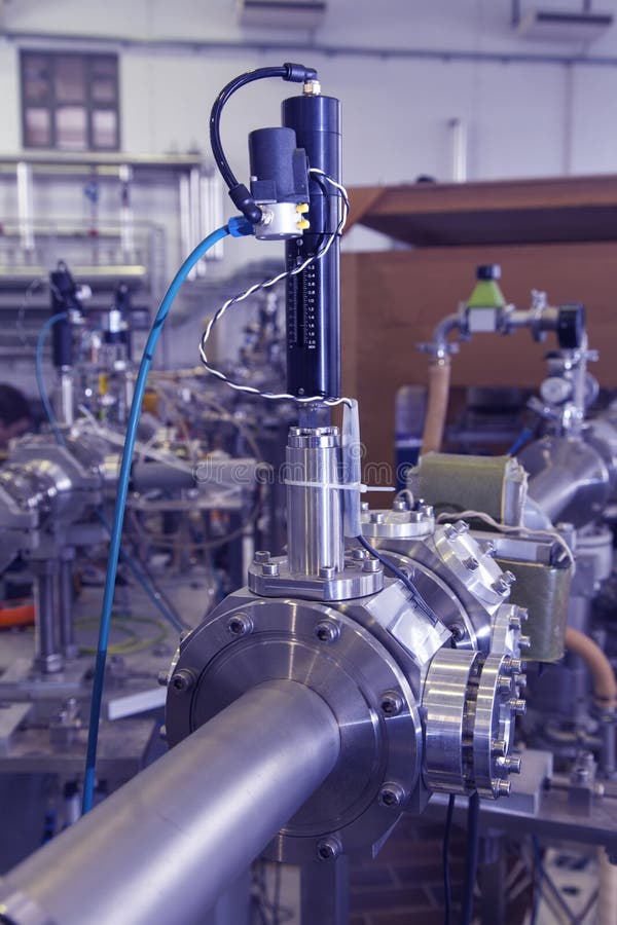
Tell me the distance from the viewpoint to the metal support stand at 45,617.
It's 55.7 inches away.
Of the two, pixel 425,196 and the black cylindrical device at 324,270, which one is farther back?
Pixel 425,196 is more distant.
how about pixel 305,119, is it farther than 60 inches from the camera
no
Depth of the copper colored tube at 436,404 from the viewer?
It's about 53.8 inches away.
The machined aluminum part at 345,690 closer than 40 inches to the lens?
yes
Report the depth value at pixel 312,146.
Looks like 29.0 inches.
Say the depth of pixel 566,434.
54.1 inches.
